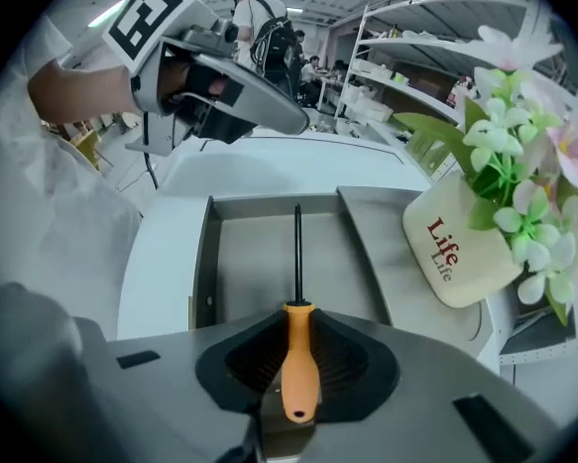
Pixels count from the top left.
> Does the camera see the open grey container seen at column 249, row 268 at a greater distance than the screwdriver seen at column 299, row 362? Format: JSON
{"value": true}
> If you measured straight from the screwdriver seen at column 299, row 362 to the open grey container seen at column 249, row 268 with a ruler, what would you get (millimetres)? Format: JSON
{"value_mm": 96}
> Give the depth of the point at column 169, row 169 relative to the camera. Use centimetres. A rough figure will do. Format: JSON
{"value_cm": 23}
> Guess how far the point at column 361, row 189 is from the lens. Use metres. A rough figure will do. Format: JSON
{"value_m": 0.16}
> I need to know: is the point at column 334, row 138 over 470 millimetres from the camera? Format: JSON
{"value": false}
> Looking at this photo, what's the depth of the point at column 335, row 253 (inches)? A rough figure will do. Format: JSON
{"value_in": 6}
